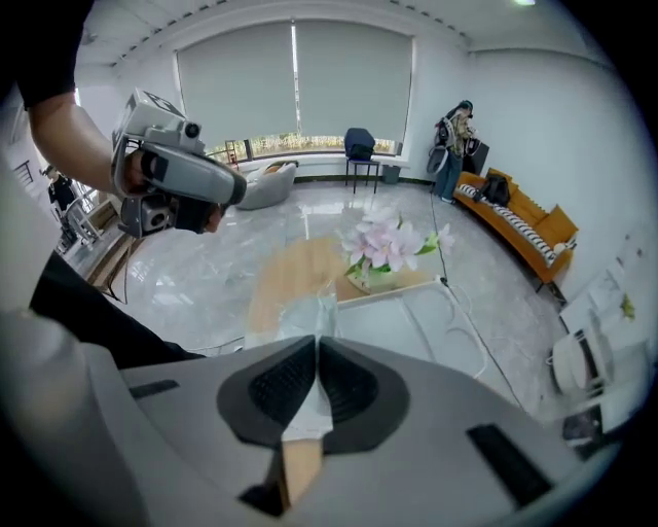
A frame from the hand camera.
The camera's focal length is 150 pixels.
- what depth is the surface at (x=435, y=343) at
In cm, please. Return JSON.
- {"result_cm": 22.2}
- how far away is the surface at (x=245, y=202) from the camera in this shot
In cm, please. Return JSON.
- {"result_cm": 169.4}
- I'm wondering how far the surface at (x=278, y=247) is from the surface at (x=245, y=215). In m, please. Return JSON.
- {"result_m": 0.805}
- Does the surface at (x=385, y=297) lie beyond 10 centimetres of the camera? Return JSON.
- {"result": true}
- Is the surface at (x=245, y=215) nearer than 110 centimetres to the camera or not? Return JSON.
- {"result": false}
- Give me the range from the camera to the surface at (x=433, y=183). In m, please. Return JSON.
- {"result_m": 2.624}
